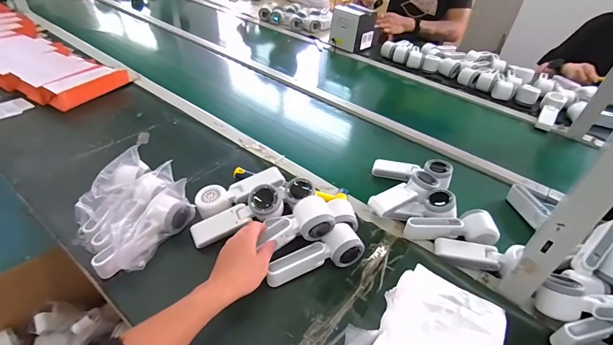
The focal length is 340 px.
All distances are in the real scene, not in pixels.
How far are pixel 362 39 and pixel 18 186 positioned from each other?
1.187 meters

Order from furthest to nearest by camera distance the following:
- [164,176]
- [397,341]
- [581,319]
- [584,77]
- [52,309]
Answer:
[584,77]
[52,309]
[164,176]
[581,319]
[397,341]

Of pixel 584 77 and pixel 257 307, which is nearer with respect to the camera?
pixel 257 307

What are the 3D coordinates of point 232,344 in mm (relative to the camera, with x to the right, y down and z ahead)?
(-106, 246, 486)

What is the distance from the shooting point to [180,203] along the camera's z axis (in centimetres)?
60.0

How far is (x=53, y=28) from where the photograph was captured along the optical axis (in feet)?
4.402

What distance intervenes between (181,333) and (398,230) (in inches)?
16.61

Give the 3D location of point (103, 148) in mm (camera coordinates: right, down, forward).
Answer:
(-466, -54, 781)

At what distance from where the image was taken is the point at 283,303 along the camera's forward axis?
1.747 feet

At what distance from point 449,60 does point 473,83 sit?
0.126 meters

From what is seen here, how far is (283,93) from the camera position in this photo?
220.2cm

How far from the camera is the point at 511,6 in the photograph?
7.684ft

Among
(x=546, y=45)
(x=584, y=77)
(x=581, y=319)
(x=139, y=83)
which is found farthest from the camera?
(x=546, y=45)

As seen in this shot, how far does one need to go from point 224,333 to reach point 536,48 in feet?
7.730

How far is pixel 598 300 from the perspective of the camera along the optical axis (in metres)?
0.504

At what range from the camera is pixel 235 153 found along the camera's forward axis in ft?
2.680

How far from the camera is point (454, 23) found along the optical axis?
150.4cm

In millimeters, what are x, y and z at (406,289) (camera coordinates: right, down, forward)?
(146, 170, 494)

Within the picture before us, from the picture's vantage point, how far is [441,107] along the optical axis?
2596 millimetres

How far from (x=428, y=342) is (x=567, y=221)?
0.236 m

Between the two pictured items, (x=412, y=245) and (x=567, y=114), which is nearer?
(x=412, y=245)

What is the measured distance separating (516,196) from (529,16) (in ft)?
6.187

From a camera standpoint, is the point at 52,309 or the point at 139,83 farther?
the point at 139,83
